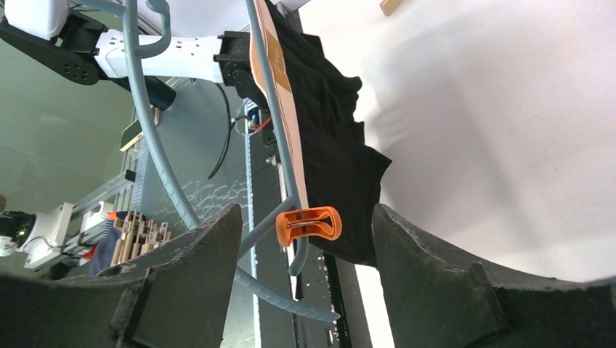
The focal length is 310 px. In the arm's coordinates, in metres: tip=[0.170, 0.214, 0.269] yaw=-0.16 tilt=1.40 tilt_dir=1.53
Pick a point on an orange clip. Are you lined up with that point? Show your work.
Orange clip: pixel (313, 221)
Going straight down, the gripper lands at: (307, 209)
Gap right in the picture ≈ 0.002 m
Gap up in the picture ≈ -0.006 m
Picture right, in the arm's axes = (cos(yaw), sin(yaw)) = (cos(-0.16), sin(-0.16)) = (0.987, -0.159)
Picture up, in the arm's axes = (-sin(yaw), cos(yaw)) = (0.159, 0.987)
Move = gap right * picture right + gap up * picture up = 0.002 * (0.987, -0.159) + (-0.006) * (0.159, 0.987) = (0.001, -0.006) m
New position = tip + move = (0.170, 0.214) + (0.001, -0.006) = (0.171, 0.208) m
Distance to move = sqrt(0.001^2 + (-0.006)^2) = 0.006 m
Lined up (within 0.02 m)? 0.006 < 0.02, so yes
